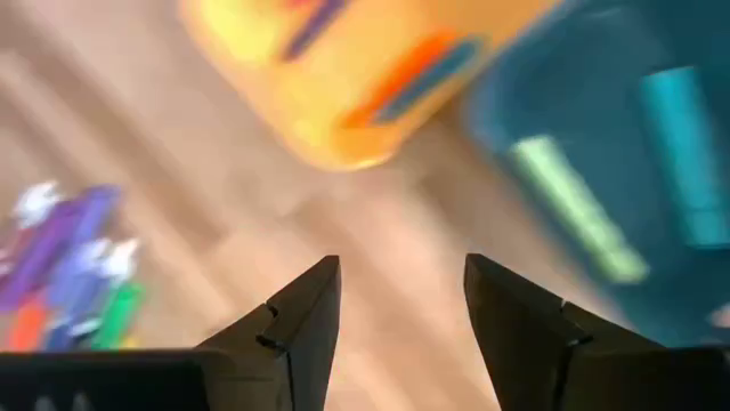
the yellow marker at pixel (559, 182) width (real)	2.8 centimetres
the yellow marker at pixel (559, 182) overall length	12.2 centimetres
